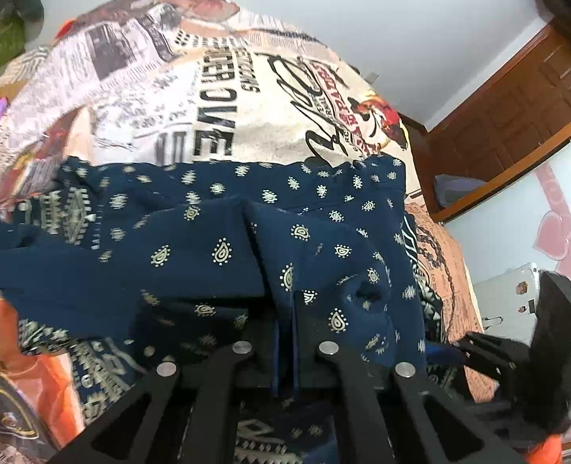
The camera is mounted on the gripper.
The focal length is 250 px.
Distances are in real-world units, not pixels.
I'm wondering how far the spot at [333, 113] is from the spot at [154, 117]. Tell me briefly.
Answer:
Somewhere around 25.7cm.
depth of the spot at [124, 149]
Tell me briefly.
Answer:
About 20.5cm.
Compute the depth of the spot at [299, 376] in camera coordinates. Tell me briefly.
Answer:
Around 6.7cm.
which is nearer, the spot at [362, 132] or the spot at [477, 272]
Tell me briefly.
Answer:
The spot at [362, 132], it seems.
